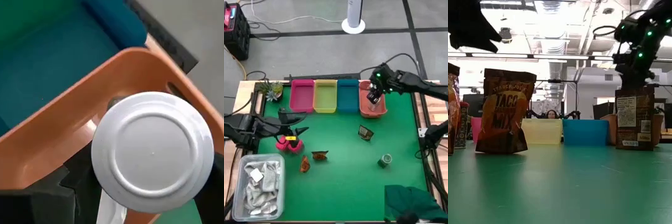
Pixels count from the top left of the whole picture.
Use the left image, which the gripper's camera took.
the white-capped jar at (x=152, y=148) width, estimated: 0.046 m.
